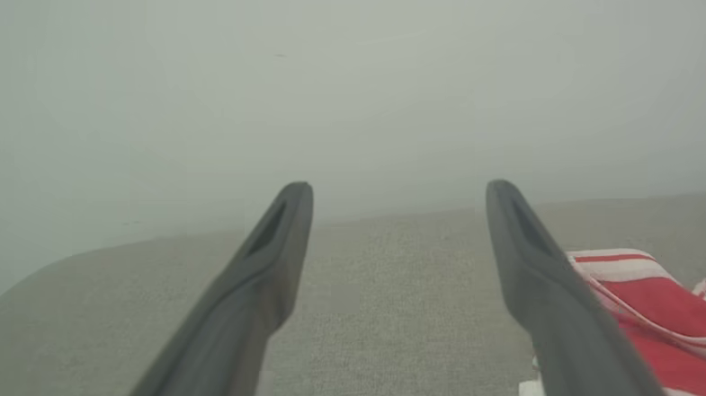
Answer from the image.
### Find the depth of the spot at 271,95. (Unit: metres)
It's 0.58 m away.

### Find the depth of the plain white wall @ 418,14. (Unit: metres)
It's 0.51 m away.

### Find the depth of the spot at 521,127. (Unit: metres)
It's 0.56 m away.

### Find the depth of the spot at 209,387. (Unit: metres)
It's 0.07 m away.

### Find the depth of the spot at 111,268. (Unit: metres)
It's 0.47 m away.

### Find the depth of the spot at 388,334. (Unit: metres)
It's 0.31 m away.

